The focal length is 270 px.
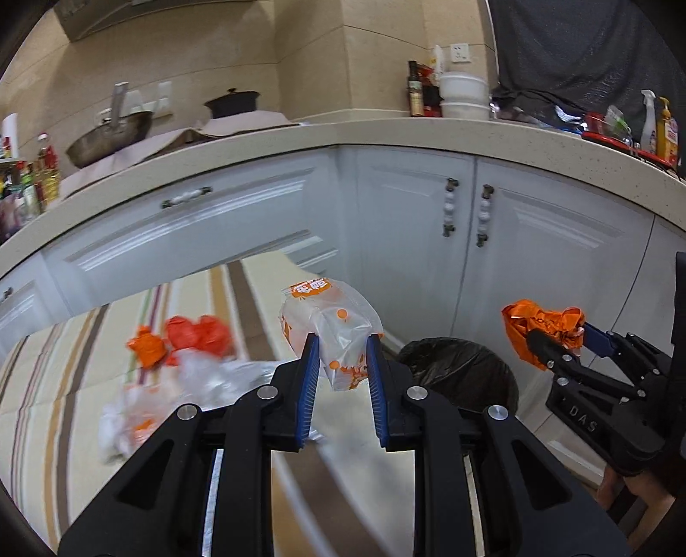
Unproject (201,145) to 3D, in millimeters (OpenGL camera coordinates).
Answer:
(-293, 275, -444)

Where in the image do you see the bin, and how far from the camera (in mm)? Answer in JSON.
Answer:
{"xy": [460, 374], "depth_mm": 514}

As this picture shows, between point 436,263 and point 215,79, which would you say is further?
point 215,79

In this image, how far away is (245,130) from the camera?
1.724 feet

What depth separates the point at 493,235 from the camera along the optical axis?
43.4cm

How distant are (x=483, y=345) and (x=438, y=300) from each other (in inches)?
6.17

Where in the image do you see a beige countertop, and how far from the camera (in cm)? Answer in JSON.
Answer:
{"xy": [387, 132], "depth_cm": 50.1}

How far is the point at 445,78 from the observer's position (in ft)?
2.142

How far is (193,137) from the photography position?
481 mm

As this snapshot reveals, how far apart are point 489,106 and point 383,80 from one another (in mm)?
379

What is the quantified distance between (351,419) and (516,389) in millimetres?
406

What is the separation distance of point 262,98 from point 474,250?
1.079m

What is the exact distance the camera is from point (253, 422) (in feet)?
0.204

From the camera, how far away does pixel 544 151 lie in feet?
0.889

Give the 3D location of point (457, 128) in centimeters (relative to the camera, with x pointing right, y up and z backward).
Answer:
(19.5, 25.5, -37.2)

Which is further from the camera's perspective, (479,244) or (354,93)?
(354,93)

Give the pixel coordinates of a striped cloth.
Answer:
(85, 387)

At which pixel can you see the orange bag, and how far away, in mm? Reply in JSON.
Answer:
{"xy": [538, 329], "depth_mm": 155}

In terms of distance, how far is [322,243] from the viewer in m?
0.781

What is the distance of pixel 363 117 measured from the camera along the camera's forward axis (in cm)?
74.2

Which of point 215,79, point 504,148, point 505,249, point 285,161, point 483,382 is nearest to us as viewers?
point 504,148
